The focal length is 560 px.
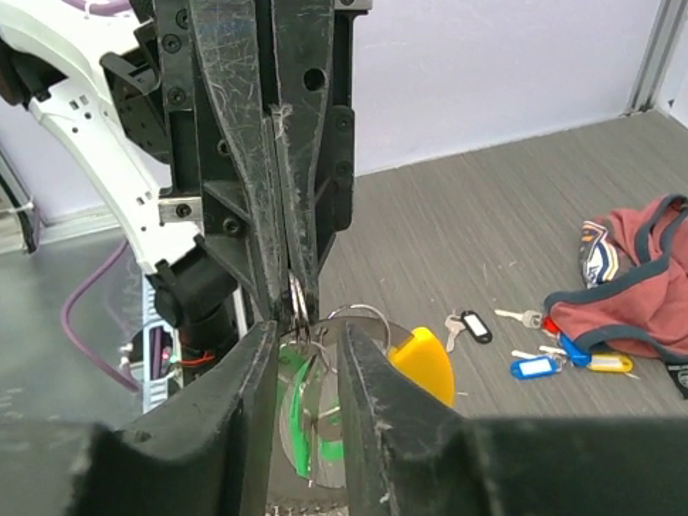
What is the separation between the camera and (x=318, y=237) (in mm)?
201

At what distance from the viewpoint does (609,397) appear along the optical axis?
0.575m

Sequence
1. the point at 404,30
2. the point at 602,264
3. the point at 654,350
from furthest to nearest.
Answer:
the point at 404,30
the point at 602,264
the point at 654,350

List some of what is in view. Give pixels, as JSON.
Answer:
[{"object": "green tag", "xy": [301, 434]}, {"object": "yellow tag", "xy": [424, 360]}]

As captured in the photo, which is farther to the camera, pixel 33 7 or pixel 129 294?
pixel 129 294

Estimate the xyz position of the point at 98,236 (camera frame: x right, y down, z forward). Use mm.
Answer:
(-368, -33, 815)

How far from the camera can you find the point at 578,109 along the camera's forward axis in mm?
965

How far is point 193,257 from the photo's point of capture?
1.814 ft

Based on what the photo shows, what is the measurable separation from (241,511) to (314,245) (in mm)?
102

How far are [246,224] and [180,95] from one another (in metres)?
0.052

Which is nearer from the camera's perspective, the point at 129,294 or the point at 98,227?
the point at 129,294

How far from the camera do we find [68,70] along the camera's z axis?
0.424 meters

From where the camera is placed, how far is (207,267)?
1.824 feet

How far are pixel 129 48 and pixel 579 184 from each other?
0.661 metres

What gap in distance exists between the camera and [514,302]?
0.671m

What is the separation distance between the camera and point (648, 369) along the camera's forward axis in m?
0.596

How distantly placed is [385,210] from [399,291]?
0.515 ft

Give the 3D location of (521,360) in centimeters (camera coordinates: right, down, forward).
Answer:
(19.2, 11.2, 61.2)
